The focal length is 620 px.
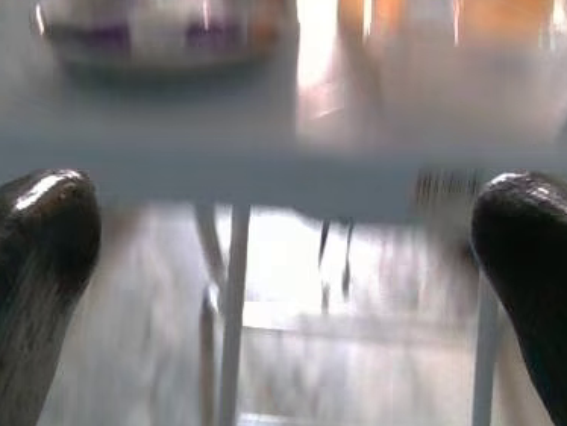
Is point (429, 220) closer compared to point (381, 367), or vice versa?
point (429, 220)

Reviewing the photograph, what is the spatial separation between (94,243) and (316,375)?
1.08 metres

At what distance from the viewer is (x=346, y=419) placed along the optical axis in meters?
1.05

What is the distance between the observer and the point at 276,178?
0.966 feet

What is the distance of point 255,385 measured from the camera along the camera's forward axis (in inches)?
43.77

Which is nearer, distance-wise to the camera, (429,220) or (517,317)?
(517,317)

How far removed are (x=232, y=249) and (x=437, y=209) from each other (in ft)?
1.83

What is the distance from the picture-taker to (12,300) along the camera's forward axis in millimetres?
67

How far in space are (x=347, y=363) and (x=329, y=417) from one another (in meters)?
0.13

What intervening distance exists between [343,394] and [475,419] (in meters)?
0.31

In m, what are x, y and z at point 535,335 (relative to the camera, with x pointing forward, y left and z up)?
(0.090, -0.035, -0.017)

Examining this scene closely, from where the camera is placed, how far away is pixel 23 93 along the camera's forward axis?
35.7 centimetres

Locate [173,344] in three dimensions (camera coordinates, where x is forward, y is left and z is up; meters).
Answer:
(1.181, 0.209, -0.248)

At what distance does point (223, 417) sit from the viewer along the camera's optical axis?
0.85m

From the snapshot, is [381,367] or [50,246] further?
[381,367]

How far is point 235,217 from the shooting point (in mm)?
306

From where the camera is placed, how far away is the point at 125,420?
3.403ft
